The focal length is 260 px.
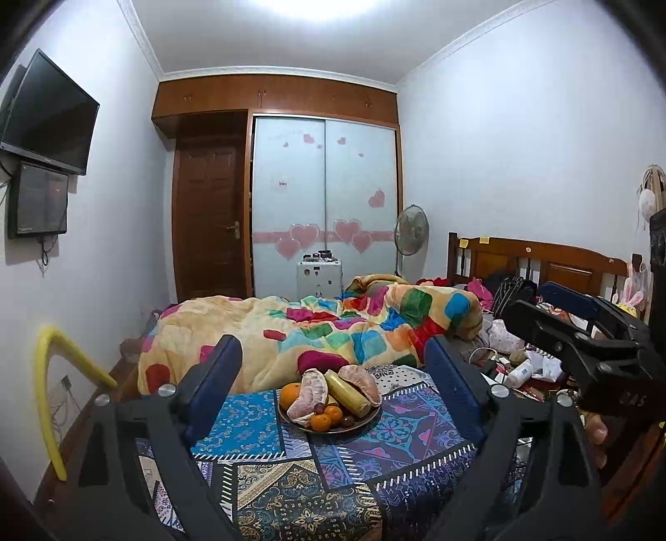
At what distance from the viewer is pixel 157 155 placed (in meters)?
2.044

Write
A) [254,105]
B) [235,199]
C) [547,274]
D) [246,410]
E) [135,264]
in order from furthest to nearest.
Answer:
[235,199], [254,105], [135,264], [547,274], [246,410]

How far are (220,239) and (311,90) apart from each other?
1.873m

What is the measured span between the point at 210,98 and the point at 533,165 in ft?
8.692

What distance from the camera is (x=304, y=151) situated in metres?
2.227

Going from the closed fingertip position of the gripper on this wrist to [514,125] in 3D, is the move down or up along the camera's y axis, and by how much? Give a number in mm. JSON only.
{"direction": "up", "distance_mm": 925}

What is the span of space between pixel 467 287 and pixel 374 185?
1398 millimetres

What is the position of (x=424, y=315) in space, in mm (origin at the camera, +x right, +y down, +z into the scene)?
(340, 177, 911)

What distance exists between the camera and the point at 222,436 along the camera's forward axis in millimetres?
345

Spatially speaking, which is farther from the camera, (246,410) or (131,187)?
(131,187)

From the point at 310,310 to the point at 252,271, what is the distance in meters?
1.172

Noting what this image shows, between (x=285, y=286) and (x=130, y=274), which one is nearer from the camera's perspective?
(x=130, y=274)

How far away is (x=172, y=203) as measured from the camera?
7.964 ft

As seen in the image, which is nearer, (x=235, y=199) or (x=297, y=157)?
(x=297, y=157)

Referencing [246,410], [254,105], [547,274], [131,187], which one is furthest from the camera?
[254,105]

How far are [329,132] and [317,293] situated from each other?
1.535 metres

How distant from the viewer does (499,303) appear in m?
1.123

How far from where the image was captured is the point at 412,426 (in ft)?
1.230

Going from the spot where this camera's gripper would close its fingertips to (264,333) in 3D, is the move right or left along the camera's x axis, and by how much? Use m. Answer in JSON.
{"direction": "left", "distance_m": 0.242}

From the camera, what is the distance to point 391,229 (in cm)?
256.2

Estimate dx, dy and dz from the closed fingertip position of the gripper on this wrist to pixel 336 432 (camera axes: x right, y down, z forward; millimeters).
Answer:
(4, 228, 219)

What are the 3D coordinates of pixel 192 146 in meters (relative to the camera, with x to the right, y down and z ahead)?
(-1.636, -1.415, 2.396)

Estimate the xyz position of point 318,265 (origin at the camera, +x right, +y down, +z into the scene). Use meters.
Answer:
(-0.124, -0.020, 2.027)

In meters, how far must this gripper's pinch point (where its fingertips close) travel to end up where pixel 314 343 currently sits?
0.719

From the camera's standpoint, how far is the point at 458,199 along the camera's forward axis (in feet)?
5.766

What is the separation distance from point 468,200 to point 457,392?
1.904 m

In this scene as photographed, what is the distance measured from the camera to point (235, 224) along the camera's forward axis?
267.6 cm
